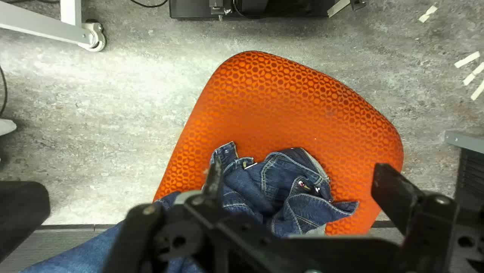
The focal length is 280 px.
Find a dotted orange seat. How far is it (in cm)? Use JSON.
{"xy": [274, 106], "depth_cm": 60.8}
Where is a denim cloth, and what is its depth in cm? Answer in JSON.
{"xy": [276, 189], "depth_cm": 62.9}
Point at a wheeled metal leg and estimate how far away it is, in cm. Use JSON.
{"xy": [20, 20], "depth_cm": 71.7}
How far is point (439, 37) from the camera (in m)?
1.170
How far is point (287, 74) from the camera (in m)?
0.606
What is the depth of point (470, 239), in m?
0.111
